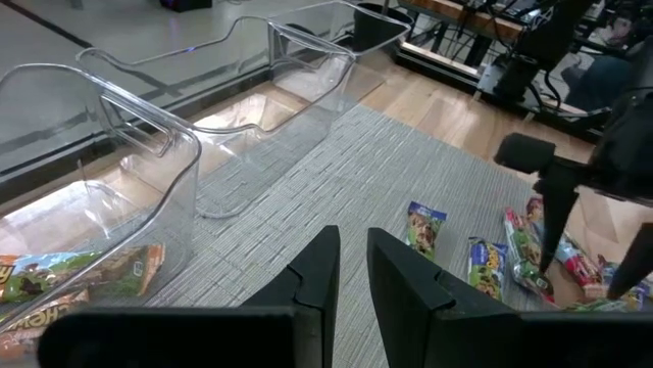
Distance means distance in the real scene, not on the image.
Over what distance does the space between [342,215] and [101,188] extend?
0.23 meters

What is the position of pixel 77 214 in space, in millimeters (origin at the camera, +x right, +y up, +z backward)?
(-219, -24, -284)

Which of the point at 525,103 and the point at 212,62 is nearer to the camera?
the point at 212,62

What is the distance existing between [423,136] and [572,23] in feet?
1.07

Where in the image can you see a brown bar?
(70, 276)

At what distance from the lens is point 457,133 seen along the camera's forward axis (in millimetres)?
544

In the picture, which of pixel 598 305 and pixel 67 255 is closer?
pixel 67 255

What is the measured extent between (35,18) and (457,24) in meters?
2.86

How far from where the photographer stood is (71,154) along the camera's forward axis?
0.32 meters

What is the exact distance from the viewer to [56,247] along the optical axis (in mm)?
258

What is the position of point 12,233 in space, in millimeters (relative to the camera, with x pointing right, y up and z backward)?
(-250, -37, -258)

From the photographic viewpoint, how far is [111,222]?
0.28 m

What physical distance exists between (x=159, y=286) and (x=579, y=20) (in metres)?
0.71

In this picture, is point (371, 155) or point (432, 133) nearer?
point (371, 155)

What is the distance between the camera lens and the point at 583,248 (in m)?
0.36

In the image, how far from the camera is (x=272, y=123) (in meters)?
0.45

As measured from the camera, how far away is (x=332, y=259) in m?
0.08

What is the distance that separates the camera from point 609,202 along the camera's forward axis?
1.573 ft
